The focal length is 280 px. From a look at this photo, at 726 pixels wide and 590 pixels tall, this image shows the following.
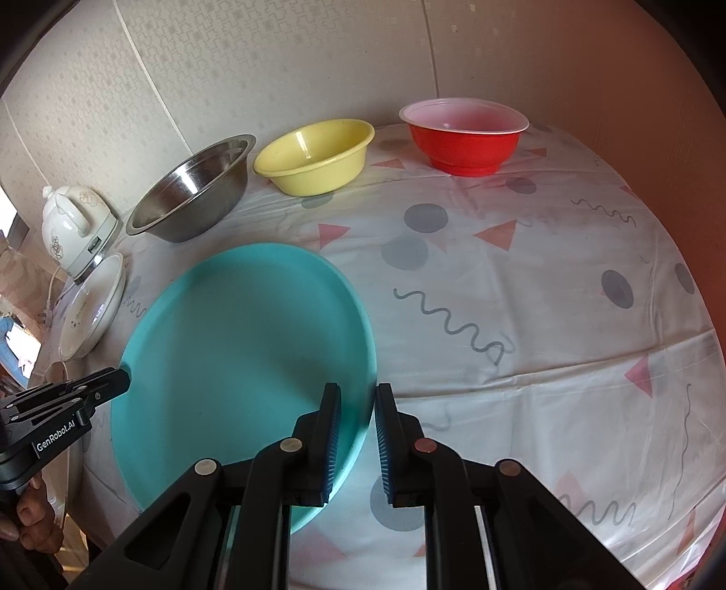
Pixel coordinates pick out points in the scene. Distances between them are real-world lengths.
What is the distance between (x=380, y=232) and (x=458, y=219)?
0.057m

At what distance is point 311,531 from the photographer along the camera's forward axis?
10.0cm

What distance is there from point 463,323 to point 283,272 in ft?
0.381

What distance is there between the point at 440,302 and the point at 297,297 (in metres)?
0.084

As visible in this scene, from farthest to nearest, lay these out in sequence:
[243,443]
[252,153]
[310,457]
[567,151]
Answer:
1. [252,153]
2. [567,151]
3. [243,443]
4. [310,457]

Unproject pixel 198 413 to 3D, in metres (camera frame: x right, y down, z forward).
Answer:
(-0.096, 0.058, 0.141)

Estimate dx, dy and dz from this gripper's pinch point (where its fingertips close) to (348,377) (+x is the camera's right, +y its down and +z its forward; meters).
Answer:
(-0.005, -0.007, 0.006)

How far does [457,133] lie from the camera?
0.525 feet

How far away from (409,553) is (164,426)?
16.1 cm

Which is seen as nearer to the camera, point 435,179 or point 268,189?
point 435,179

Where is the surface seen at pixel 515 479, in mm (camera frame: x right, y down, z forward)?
(43, 44, 58)

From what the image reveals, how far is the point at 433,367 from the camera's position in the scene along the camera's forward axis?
0.132m

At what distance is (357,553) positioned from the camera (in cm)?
9.1

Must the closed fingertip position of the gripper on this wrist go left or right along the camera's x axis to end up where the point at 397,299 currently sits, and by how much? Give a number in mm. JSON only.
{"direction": "right", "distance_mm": 21}

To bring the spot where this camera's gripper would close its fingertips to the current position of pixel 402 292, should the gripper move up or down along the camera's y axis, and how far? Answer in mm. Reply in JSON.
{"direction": "up", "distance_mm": 50}

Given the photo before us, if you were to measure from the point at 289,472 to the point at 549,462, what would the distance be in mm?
113

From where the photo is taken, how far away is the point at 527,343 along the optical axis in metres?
0.126

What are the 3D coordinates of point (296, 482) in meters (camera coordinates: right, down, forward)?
(-0.017, 0.045, 0.066)

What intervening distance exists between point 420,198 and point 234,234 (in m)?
0.165

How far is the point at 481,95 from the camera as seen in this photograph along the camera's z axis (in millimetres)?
283

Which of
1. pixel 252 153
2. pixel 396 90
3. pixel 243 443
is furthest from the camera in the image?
pixel 252 153

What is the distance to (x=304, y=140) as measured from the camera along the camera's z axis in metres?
0.253

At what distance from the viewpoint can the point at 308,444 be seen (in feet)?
0.262

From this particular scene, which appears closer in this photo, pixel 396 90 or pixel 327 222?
pixel 327 222

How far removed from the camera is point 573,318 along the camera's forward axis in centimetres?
12.5

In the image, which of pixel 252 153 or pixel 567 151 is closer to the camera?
pixel 567 151

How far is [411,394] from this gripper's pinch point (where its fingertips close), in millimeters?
25
